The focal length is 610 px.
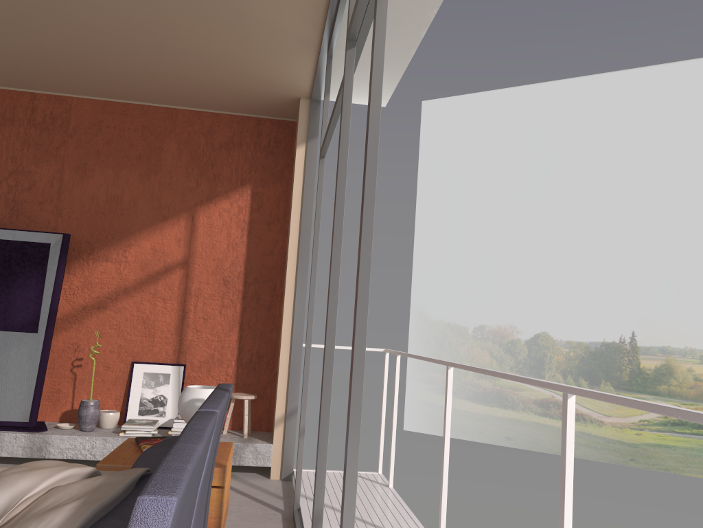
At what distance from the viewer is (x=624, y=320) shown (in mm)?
19195

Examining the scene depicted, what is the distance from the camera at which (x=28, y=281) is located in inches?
193

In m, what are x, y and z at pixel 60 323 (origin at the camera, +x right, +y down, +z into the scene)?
(-2.54, 0.52, 5.30)

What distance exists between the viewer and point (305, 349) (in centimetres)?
400

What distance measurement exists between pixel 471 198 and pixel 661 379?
28.5 feet

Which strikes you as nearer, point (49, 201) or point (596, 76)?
point (49, 201)

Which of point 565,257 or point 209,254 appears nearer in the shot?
point 209,254

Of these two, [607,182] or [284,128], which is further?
[607,182]

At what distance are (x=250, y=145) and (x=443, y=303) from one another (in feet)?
57.5

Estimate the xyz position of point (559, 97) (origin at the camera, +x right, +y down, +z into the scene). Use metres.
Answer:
(7.23, -5.77, 21.19)

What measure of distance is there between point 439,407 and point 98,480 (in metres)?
21.3

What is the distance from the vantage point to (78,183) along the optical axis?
5.43m

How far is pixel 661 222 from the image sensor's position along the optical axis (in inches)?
748

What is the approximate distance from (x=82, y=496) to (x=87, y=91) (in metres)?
4.77

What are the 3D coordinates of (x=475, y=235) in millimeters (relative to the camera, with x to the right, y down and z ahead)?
(4511, -1037, 22163)

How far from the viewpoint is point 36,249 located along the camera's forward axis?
495cm

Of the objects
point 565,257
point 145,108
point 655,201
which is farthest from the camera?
point 565,257

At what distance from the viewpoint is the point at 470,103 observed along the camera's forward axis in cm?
2294

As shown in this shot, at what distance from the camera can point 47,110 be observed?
17.9 ft

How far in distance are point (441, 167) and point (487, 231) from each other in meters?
3.16

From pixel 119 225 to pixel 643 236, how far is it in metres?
17.8

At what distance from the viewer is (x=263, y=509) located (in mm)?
4043

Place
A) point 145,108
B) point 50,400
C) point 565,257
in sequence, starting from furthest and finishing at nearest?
point 565,257 → point 145,108 → point 50,400
